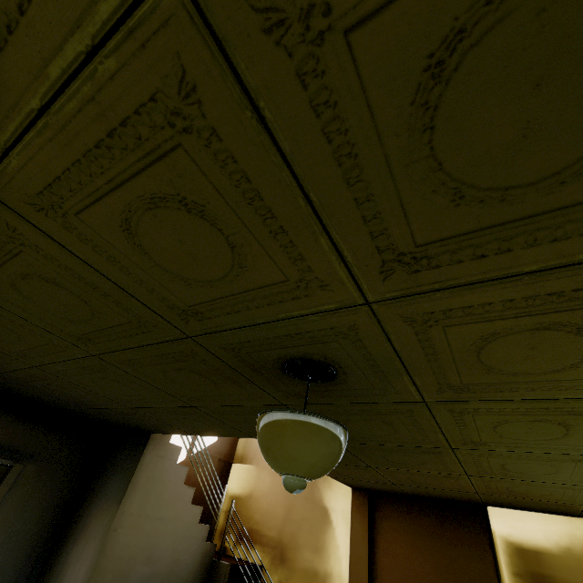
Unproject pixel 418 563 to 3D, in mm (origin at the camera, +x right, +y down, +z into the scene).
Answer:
(1819, 3892, 4172)

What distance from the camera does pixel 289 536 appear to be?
5.20m

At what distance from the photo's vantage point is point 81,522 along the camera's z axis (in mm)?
3848

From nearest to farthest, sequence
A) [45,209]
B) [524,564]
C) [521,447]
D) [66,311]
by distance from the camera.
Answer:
[45,209] < [66,311] < [521,447] < [524,564]

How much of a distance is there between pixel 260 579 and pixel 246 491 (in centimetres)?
140

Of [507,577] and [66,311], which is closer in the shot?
[66,311]

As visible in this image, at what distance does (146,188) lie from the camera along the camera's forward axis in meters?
0.87

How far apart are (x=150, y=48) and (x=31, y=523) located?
5512 millimetres

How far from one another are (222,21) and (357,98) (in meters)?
0.29

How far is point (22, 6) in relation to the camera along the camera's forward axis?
58 cm

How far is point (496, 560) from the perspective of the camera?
383 cm

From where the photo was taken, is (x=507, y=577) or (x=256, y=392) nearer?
(x=256, y=392)

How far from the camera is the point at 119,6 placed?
557 millimetres

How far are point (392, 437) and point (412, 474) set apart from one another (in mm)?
1433

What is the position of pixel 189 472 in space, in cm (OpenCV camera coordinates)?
(-199, 354, 571)

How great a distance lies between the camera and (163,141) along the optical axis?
75 centimetres

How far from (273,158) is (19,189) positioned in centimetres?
89

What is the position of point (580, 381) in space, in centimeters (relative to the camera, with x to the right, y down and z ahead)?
(127, 39, 128)

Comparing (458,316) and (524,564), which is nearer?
(458,316)

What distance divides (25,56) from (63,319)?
4.77 ft

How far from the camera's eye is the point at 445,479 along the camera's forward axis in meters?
3.28

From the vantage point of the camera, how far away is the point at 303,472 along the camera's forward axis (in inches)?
50.0

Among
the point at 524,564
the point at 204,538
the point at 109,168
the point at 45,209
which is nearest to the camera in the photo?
the point at 109,168
